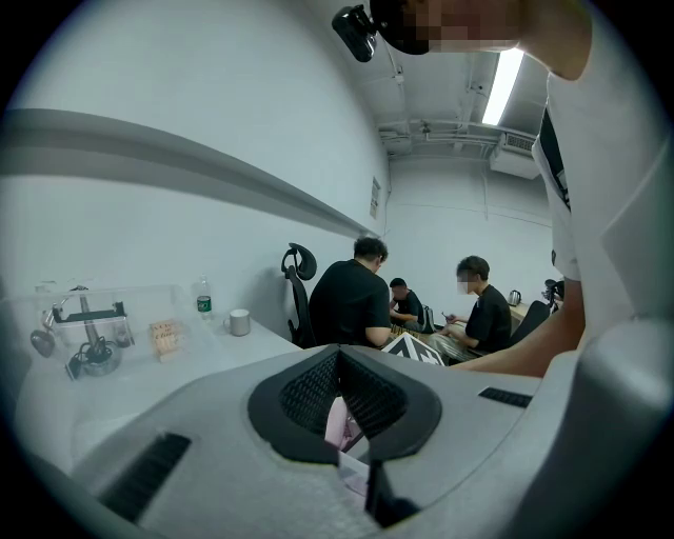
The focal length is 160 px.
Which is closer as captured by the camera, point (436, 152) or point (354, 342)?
point (354, 342)

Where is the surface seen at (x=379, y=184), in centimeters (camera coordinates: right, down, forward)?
(65.8, -129.2, 229.5)

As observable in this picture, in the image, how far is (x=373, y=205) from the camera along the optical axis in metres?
2.214

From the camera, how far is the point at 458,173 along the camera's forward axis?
2175 millimetres

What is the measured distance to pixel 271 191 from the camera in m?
0.872

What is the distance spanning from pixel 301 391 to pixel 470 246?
308.9 cm

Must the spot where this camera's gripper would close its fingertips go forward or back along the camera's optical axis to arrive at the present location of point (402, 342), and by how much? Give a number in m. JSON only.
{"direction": "forward", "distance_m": 0.058}

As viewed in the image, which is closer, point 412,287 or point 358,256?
point 358,256

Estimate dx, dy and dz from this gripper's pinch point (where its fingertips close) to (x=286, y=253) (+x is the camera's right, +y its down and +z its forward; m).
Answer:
(-0.272, -0.125, 0.697)

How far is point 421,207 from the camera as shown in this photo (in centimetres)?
251.3

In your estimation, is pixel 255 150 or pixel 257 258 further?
pixel 257 258

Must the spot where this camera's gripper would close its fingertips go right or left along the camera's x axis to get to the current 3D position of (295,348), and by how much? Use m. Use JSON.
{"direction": "left", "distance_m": 0.173}

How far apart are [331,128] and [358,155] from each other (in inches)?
22.92

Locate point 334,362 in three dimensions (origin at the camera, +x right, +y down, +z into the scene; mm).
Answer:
(-2, 63, 96)

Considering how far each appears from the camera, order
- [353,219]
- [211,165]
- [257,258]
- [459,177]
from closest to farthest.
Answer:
[211,165]
[257,258]
[353,219]
[459,177]

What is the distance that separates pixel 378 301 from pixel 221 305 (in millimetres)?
806

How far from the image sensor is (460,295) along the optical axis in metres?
2.266

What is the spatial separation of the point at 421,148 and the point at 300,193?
2.852 m

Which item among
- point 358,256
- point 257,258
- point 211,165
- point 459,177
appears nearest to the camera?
point 211,165

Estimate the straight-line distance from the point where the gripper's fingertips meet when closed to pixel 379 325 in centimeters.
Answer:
67.0

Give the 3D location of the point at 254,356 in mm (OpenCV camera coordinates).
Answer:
(-295, 318, 483)

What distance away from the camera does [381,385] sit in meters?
0.064

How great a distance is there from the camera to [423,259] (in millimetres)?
2531

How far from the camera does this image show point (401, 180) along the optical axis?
8.633ft

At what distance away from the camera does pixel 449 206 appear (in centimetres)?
230.7

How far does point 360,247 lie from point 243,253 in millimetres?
703

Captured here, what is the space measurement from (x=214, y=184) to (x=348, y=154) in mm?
1208
